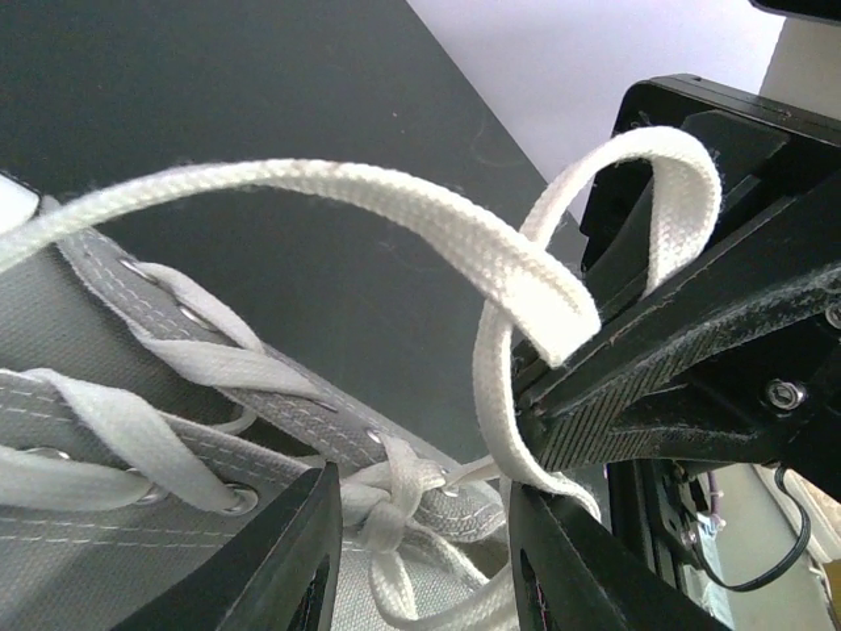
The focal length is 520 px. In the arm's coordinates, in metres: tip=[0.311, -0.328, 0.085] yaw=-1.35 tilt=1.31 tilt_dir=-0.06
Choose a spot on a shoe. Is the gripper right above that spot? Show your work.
Shoe: pixel (155, 426)
Going straight down, the gripper lands at: (425, 497)
Gap right in the picture ≈ -0.042 m
Gap up in the picture ≈ 0.007 m
Picture right, in the arm's axes = (cos(yaw), sin(yaw)) = (cos(-1.35), sin(-1.35)) = (0.219, -0.976)
Picture up, in the arm's axes = (-sin(yaw), cos(yaw)) = (0.976, 0.219)
Move = gap right * picture right + gap up * picture up = -0.042 * (0.219, -0.976) + 0.007 * (0.976, 0.219) = (-0.002, 0.043) m
Target = tip + move = (0.311, -0.328) + (-0.002, 0.043) = (0.309, -0.285) m
Distance to move = sqrt((-0.002)^2 + 0.043^2) = 0.043 m
Lined up (within 0.02 m)? 0.043 >= 0.02, so no
